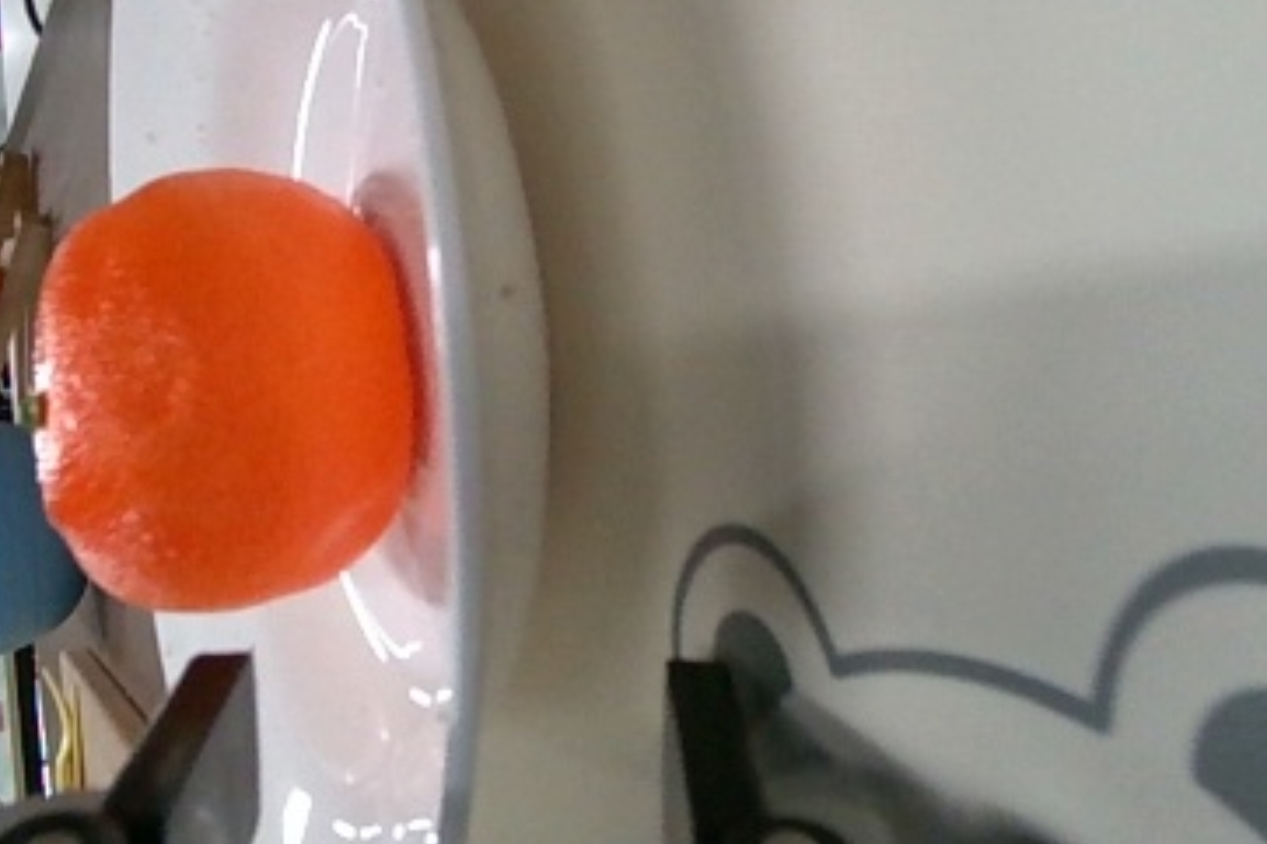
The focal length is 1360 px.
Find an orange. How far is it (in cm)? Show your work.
Position in the image: (225, 446)
Opposite edges: (227, 169), (227, 607)
Span in the image = 607 - 169 = 438 px
Actual span ≈ 6.7 cm
Distance = focal length × actual span / span in the image = 1360 × 6.7 / 438 = 20.8 cm
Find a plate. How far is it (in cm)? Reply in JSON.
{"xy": [288, 40], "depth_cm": 26.5}
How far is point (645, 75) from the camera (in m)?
0.160
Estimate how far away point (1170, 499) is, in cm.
9.8
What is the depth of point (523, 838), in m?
0.205
